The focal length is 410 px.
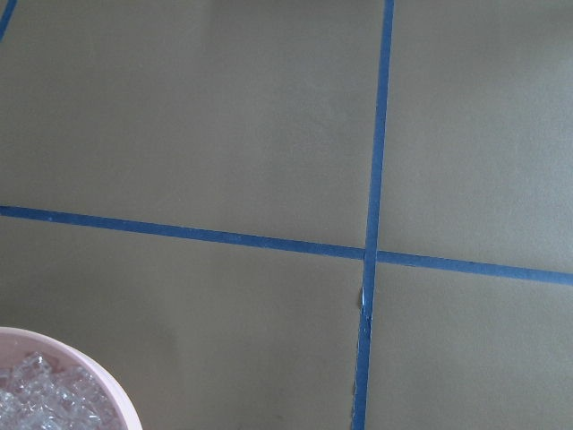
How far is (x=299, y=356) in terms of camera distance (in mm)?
341

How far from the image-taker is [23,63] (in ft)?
1.376

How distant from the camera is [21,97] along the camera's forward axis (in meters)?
0.408

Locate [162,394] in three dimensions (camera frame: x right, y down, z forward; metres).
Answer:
(-0.100, 0.145, 0.332)

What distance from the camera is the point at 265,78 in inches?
16.31

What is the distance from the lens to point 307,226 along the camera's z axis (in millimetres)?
372

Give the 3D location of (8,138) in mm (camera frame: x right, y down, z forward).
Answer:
(-268, -72, 396)

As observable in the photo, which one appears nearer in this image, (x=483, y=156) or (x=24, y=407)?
(x=24, y=407)

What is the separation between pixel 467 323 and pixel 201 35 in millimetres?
376

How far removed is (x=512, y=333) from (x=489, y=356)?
29 millimetres

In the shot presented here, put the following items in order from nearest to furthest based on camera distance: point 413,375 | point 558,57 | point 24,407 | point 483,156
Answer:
point 24,407 → point 413,375 → point 483,156 → point 558,57

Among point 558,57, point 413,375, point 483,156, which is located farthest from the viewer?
point 558,57

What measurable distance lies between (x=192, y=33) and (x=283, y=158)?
6.67 inches

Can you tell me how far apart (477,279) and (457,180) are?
0.302ft

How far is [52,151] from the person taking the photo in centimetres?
39.2

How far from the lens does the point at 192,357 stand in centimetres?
34.0

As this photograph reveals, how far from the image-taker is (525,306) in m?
0.353

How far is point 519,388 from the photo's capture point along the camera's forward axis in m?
0.335

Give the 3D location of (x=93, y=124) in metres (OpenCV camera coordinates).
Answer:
(-0.187, -0.087, 0.400)

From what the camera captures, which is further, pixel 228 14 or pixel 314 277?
pixel 228 14

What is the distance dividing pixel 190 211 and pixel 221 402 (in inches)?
6.42

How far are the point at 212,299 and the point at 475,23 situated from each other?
0.386m

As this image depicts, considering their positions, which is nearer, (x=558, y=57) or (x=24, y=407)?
(x=24, y=407)
